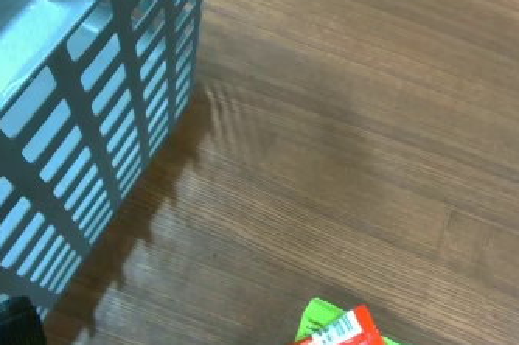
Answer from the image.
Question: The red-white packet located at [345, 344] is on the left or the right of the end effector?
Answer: right

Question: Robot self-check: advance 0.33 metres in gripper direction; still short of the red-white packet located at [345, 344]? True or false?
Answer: false

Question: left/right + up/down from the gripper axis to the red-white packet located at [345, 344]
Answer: right: 0.033 metres, down: 0.195 metres

